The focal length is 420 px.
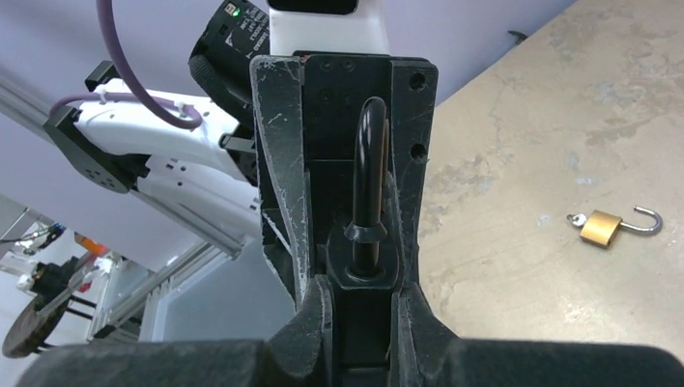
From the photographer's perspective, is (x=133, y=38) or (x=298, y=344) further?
(x=133, y=38)

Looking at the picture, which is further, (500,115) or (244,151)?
(500,115)

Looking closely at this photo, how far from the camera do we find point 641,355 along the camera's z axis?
32 millimetres

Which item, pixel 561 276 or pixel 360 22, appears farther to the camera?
pixel 561 276

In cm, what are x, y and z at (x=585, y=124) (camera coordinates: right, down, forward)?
(33.0, -9.4, 54.1)

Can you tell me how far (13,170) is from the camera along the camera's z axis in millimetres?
890

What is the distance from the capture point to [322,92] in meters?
0.195

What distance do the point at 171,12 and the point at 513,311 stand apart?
2.039 feet

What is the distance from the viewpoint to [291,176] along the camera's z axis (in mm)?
180

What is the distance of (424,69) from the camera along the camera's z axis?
0.188 metres

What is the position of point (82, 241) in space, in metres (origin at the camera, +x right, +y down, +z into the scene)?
(-0.875, 0.164, 1.482)

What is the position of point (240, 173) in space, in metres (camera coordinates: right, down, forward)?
(-0.089, -0.018, 0.377)

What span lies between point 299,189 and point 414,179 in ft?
0.168

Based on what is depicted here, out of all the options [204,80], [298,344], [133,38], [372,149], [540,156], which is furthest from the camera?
[133,38]

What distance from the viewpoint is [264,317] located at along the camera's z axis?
727 millimetres

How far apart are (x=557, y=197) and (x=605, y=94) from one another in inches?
6.82

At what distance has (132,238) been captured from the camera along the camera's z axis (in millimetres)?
1075

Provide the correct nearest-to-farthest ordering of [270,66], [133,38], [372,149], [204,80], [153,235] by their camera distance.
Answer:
[372,149] → [270,66] → [204,80] → [133,38] → [153,235]

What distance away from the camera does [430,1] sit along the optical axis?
692 mm

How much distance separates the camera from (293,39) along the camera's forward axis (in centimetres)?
19.8

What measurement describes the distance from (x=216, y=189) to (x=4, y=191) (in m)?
0.714

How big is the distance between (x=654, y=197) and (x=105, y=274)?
4.933ft

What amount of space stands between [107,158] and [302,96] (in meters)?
0.354
